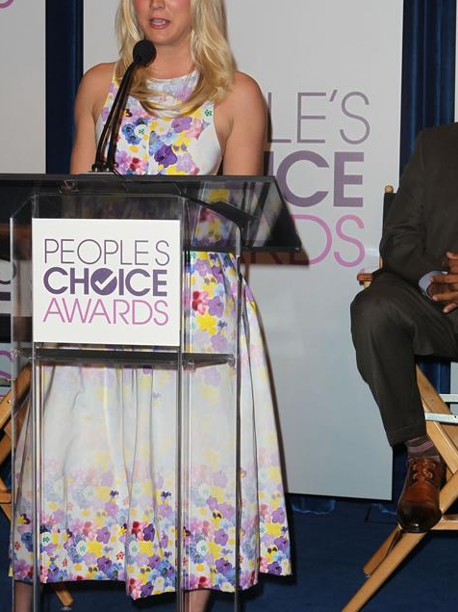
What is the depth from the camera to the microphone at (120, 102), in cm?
204.1
